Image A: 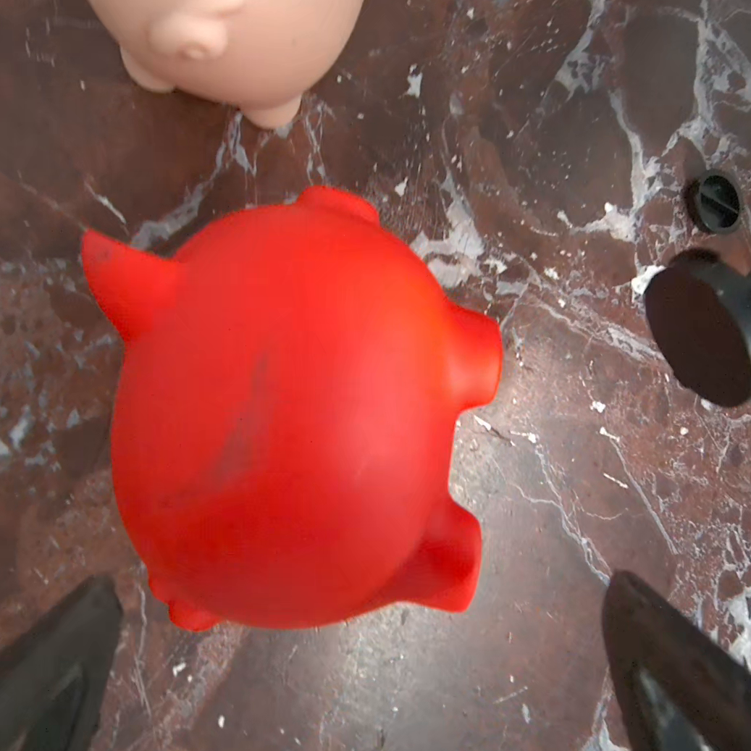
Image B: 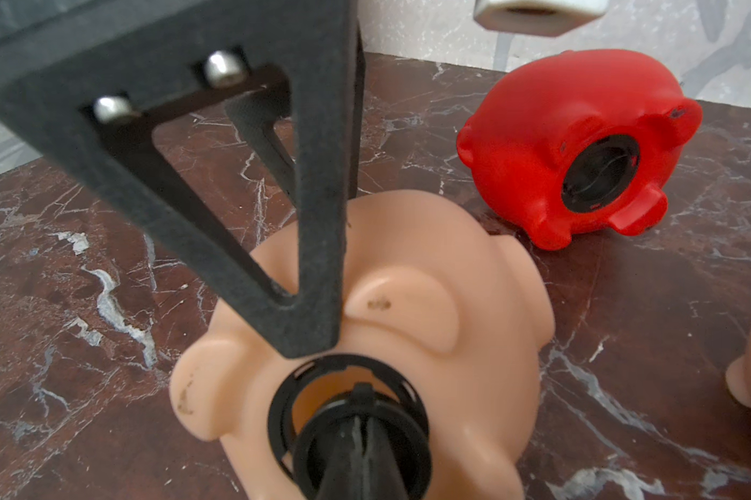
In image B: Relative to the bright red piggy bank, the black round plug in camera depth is closer.
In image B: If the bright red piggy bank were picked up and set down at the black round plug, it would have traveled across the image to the left.
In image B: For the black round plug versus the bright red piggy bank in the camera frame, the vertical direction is down.
